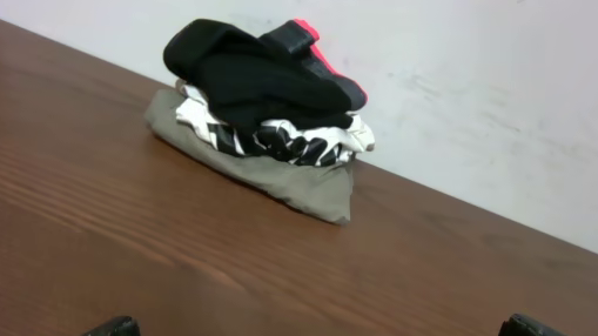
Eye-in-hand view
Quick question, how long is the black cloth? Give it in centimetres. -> 19.5
